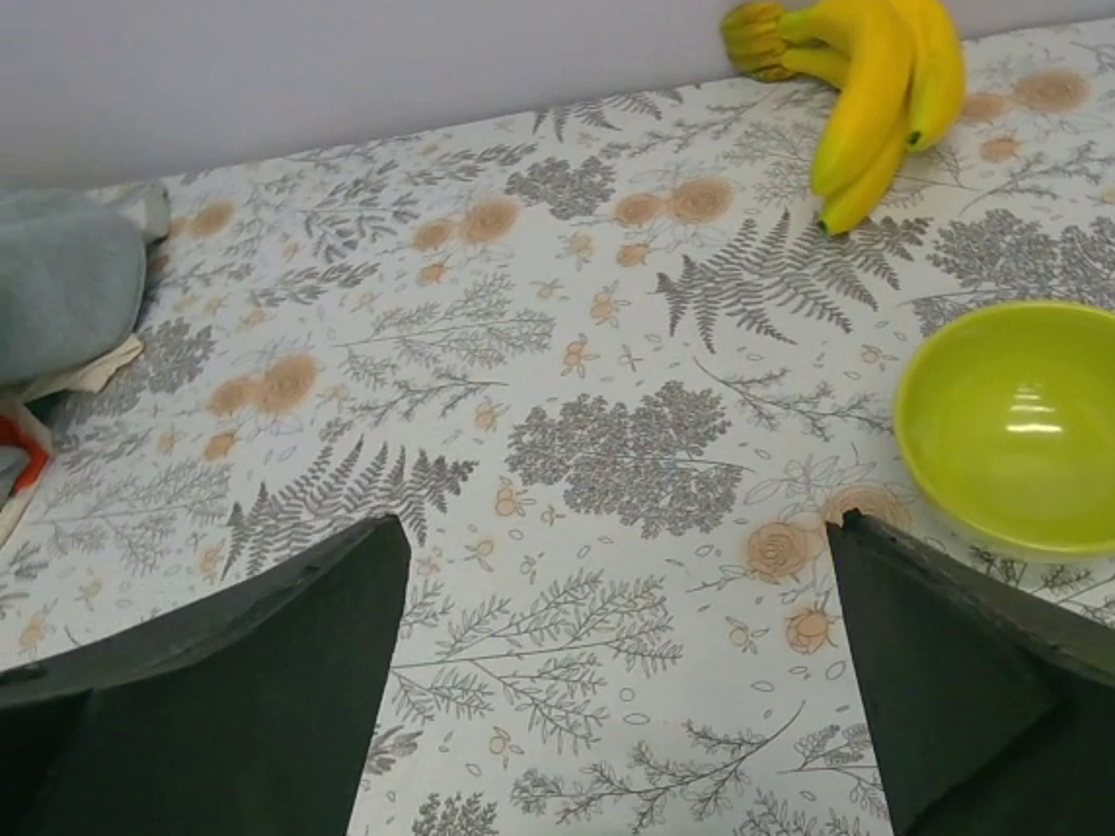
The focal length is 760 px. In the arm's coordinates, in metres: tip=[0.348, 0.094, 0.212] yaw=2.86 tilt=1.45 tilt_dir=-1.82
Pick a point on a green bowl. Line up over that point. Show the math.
Green bowl: at (1055, 425)
Going straight down, the gripper lands at: (752, 734)
Offset right in the picture ≈ 0.139 m
Offset up in the picture ≈ 0.110 m
Picture right, in the arm's axes = (cos(yaw), sin(yaw)) = (cos(2.86), sin(2.86)) = (-0.961, 0.278)
Picture up, in the arm's axes = (-sin(yaw), cos(yaw)) = (-0.278, -0.961)
Move = offset right × picture right + offset up × picture up = 0.139 × (-0.961, 0.278) + 0.110 × (-0.278, -0.961) = (-0.164, -0.067) m
New position = tip + move = (0.348, 0.094) + (-0.164, -0.067) = (0.184, 0.027) m
Distance to move = √((-0.164)² + (-0.067)²) = 0.177 m
Lined up before the move (within 0.02 m)? 0.177 ≥ 0.02, so no
